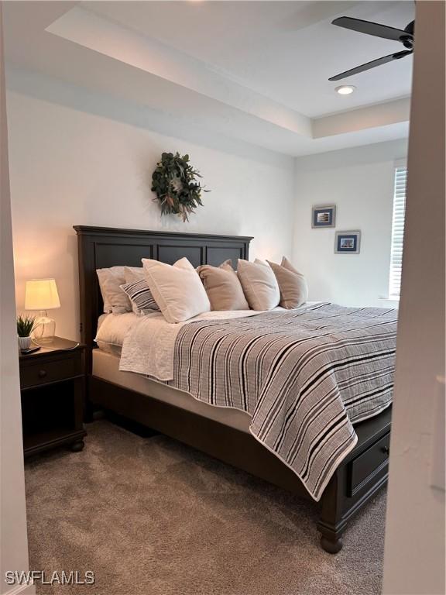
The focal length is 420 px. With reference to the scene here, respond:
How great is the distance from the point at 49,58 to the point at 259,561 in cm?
309

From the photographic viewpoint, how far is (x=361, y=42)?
289 cm

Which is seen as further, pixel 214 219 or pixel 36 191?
pixel 214 219

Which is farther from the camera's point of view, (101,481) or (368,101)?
(368,101)

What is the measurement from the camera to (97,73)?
292cm

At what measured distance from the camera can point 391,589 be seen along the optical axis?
0.60 meters

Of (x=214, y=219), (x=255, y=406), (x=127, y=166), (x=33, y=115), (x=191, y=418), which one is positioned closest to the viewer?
(x=255, y=406)

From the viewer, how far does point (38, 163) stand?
298 centimetres

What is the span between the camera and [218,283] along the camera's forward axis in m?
3.26

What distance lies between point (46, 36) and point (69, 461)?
254 centimetres

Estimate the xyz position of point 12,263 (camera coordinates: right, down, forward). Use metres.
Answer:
(-0.64, -0.10, 1.26)

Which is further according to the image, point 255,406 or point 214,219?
point 214,219

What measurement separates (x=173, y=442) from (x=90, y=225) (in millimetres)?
1791

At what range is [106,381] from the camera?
308 cm

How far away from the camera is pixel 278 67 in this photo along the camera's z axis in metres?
3.26

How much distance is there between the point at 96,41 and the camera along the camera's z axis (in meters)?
2.59

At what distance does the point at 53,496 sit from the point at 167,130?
3.11m

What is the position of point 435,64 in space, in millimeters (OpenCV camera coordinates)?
(270, -296, 531)

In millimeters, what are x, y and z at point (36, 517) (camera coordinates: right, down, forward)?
(-903, 1060, 2016)

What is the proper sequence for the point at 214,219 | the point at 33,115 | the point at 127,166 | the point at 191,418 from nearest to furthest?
the point at 191,418
the point at 33,115
the point at 127,166
the point at 214,219

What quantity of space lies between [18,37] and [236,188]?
2614 mm

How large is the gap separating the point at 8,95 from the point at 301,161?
3.57 m

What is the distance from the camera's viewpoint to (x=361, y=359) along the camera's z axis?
2152 millimetres
